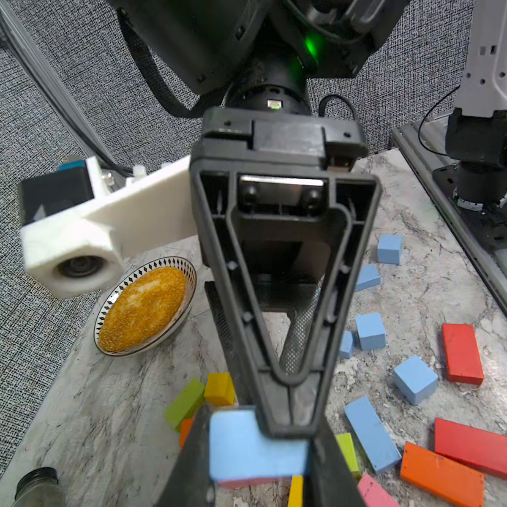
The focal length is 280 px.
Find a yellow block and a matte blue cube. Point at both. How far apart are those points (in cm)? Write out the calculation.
Yellow block: at (296, 486), depth ≈ 6.2 cm
Matte blue cube: at (415, 377), depth ≈ 28.7 cm
Offset across the image ≈ 16.8 cm
Depth offset = 28.7 - 6.2 = 22.5 cm
Distance = √(offset across the image² + depth offset²) = √(16.8² + 22.5²) = 28.1 cm
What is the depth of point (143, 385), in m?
0.42
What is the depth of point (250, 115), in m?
0.10
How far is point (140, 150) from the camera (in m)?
0.75
